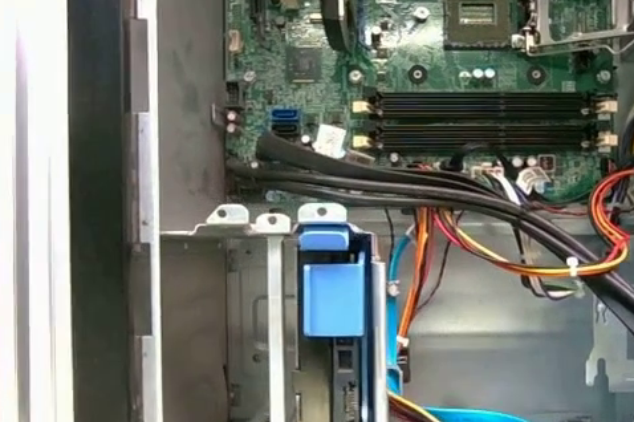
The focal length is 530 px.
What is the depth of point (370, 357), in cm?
20.1
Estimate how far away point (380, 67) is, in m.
0.330
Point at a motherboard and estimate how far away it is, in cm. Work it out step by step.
Pixel: (389, 43)
Opposite edges: (227, 53), (613, 61)
Apparent size = √((613 - 227)² + (61 - 53)²) = 386 px
Actual size ≈ 24.4 cm
Depth = focal length × actual size / apparent size = 530 × 24.4 / 386 = 33.5 cm
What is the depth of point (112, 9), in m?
0.172
